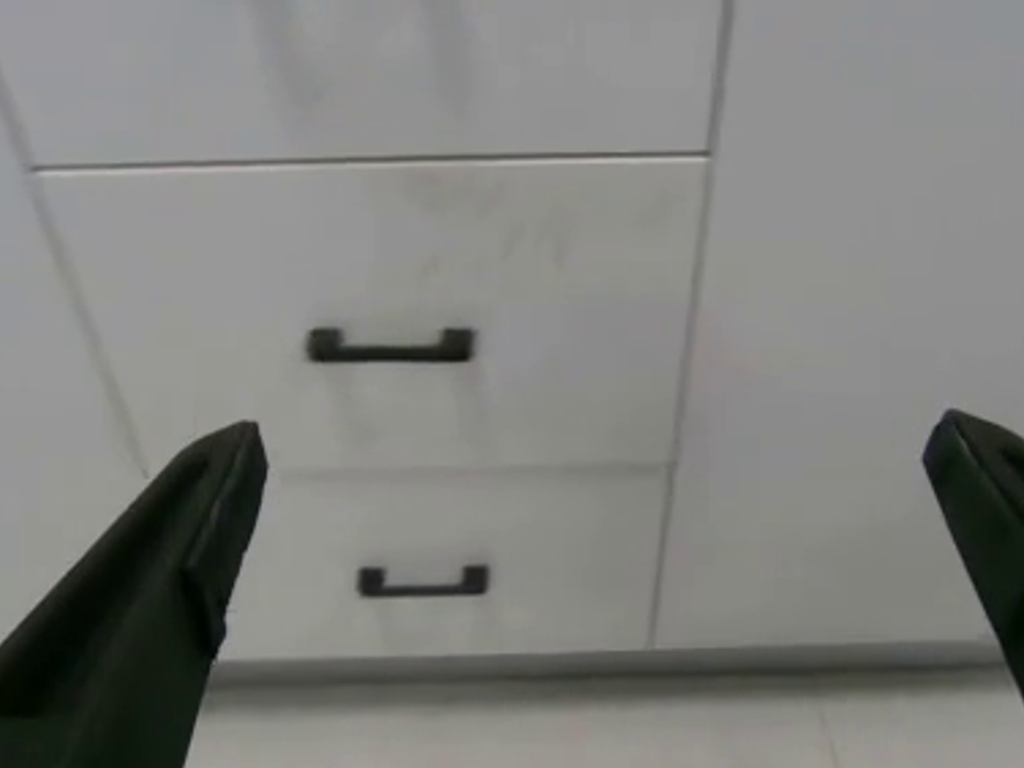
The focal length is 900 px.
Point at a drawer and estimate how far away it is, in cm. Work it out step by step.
Location: (532, 254)
Edge pixels: (93, 321), (686, 311)
Apparent size = sqrt((686 - 93)**2 + (321 - 311)**2) = 593 px
Actual size ~ 37.5 cm
Distance = focal length * actual size / apparent size = 900 * 37.5 / 593 = 56.9 cm
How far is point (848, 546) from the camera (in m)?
0.704
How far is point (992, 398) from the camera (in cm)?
61.6
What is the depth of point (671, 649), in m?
0.781
